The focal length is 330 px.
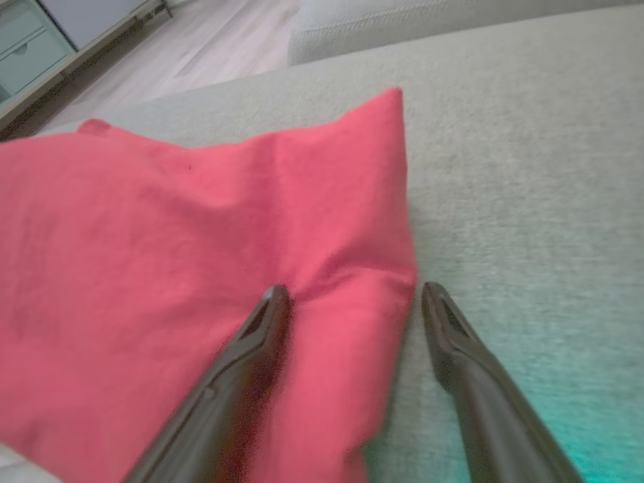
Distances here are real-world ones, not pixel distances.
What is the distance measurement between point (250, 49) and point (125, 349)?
1.77 metres

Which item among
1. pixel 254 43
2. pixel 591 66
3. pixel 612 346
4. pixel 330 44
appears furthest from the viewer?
pixel 254 43

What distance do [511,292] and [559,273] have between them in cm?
1.5

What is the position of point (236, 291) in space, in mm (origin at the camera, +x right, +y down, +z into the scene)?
(-26, 15, 102)

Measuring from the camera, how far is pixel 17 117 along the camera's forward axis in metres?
1.95

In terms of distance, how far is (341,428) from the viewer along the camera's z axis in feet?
0.23

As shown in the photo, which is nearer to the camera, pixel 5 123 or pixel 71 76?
pixel 5 123

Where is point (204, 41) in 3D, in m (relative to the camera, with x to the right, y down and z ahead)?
(-0.636, -1.090, 1.934)

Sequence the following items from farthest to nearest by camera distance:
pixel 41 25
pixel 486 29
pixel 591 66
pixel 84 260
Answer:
pixel 41 25 → pixel 486 29 → pixel 591 66 → pixel 84 260

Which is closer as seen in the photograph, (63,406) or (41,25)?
(63,406)

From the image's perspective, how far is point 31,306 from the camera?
11.3cm

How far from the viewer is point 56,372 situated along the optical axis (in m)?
0.10

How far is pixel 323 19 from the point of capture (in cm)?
46.8

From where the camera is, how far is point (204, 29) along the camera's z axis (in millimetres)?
2117

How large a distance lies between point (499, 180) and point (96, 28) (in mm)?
2743

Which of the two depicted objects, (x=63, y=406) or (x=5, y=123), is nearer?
(x=63, y=406)

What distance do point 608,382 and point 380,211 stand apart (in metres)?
0.07

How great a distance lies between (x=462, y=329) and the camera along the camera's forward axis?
81mm

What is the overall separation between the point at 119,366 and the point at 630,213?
158 mm

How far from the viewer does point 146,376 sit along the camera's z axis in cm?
8.6

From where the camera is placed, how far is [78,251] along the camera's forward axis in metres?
0.11

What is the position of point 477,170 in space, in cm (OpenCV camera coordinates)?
(6.1, -2.8, 12.8)

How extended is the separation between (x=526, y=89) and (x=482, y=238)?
0.10 metres
